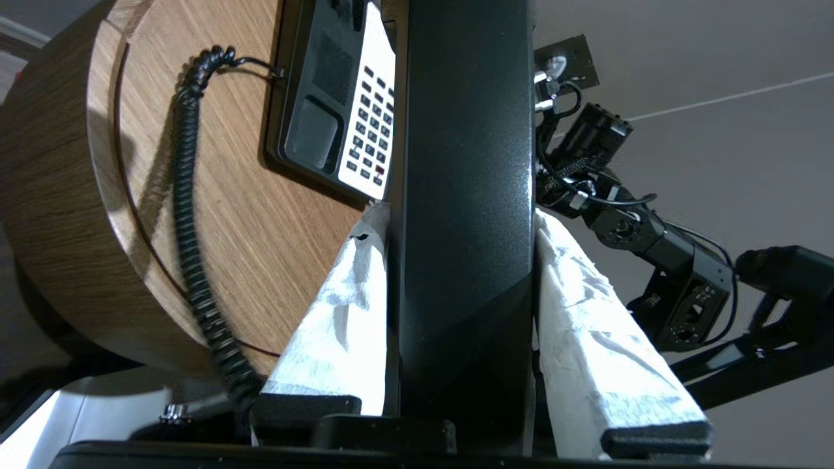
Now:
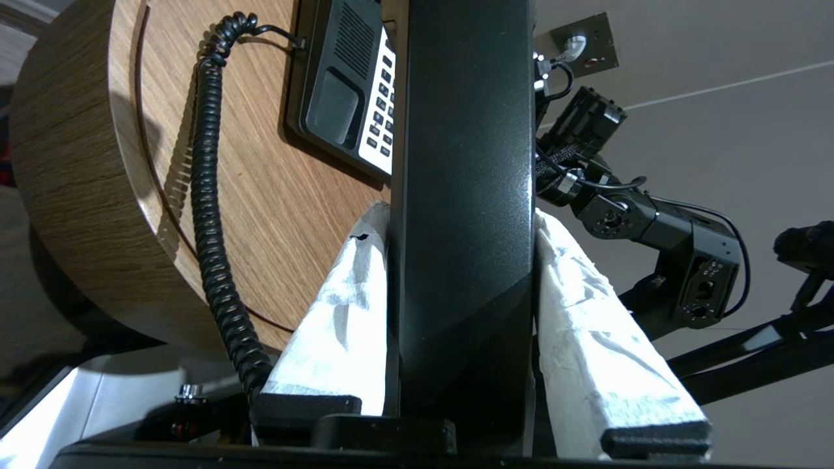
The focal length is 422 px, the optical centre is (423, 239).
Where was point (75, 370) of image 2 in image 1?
[57, 392]
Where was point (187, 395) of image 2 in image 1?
[172, 415]
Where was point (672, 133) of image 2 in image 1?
[654, 148]
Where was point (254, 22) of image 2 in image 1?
[232, 55]
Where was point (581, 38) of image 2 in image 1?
[561, 58]
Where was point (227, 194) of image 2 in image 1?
[205, 221]
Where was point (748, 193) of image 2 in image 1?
[728, 208]
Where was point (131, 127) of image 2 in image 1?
[109, 161]
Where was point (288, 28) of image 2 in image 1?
[268, 58]
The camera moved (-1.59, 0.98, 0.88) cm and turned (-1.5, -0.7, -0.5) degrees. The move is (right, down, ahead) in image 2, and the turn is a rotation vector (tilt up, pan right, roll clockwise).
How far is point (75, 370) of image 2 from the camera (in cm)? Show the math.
In image 1: (57, 392)
Lens distortion: too large to triangulate
Depth ~ 46.1 cm
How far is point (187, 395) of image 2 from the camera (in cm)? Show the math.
In image 1: (172, 415)
Lens distortion: small
Corrected for the turn = (172, 415) rotated by (1.5, 0.7, 0.5) degrees = (180, 399)
Parallax in x = 180 - 187 = -7 px, too small to triangulate
Depth ~ 56.2 cm
